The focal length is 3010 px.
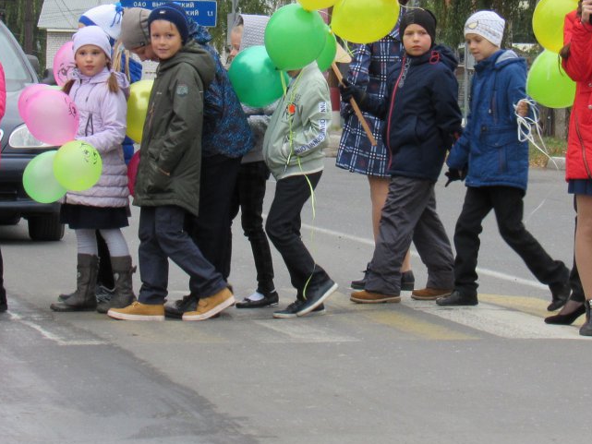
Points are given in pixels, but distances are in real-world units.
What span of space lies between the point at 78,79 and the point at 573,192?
10.4 ft

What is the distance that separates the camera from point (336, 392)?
13.0m

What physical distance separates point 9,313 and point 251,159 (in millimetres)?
1811

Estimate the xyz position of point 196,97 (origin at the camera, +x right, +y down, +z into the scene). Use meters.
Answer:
(-0.54, -0.67, 16.25)

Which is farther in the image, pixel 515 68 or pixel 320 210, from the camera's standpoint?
pixel 320 210

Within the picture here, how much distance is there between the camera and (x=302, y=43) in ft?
55.0

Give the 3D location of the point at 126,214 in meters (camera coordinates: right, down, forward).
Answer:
(-0.97, -0.04, 17.27)

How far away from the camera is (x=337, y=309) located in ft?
58.5

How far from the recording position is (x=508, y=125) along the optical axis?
1750cm

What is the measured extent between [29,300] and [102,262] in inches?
25.0

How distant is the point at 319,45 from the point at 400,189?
3.87 ft

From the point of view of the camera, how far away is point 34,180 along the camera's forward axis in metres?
17.0

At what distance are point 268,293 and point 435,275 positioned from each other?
114 cm

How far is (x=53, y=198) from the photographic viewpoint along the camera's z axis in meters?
17.2

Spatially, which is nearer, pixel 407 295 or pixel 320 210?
pixel 407 295

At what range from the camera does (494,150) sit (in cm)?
1745

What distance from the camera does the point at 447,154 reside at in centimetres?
1811

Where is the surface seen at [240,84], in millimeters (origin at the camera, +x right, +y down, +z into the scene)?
(-319, -793, 17341)

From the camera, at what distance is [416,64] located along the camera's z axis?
1786 cm

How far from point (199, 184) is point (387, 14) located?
1.60 metres
